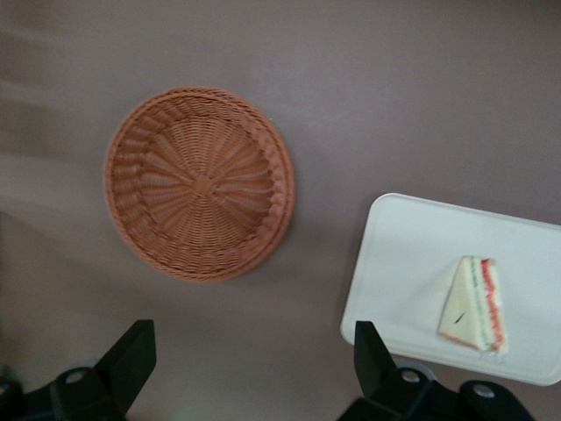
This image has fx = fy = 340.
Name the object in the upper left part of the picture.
It is a round, brown woven basket.
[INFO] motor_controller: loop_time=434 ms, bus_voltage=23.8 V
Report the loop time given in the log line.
The loop time is 434 ms.
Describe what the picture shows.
A round woven basket and a white tray holding a wedge-shaped sandwich sit on a plain greyish surface, with two black gripper fingers at the bottom edge.
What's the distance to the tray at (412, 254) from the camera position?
About 55.1 cm.
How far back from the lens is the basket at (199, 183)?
About 54.4 cm.
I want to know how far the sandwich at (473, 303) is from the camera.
About 49.9 cm.
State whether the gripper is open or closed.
The gripper is open.
